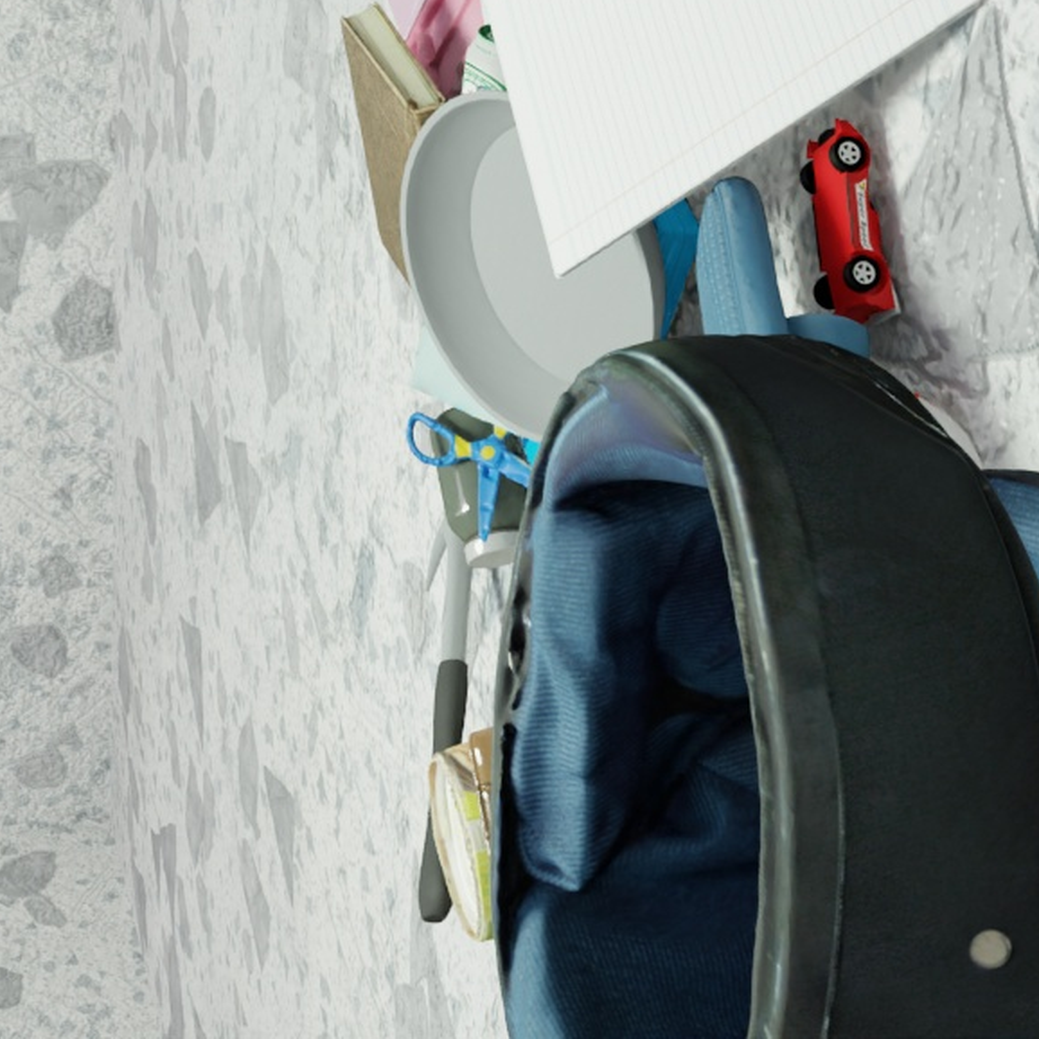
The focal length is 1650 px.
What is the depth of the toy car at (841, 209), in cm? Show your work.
Edge pixels: (833, 121), (868, 324)
Physical size ≈ 9.2 cm
Size in pixels = √((868 - 833)² + (324 - 121)²) = 206 px
Depth = focal length · physical size / size in pixels = 1650 · 9.2 / 206 = 73.7 cm
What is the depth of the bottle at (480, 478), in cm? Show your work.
Edge pixels: (470, 414), (471, 567)
Physical size ≈ 10.7 cm
Size in pixels = √((471 - 470)² + (567 - 414)²) = 153 px
Depth = focal length · physical size / size in pixels = 1650 · 10.7 / 153 = 115.4 cm
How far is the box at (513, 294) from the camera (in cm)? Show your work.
Edge pixels: (404, 167), (664, 333)
Physical size ≈ 18.5 cm
Size in pixels = √((664 - 404)² + (333 - 167)²) = 308 px
Depth = focal length · physical size / size in pixels = 1650 · 18.5 / 308 = 99.1 cm
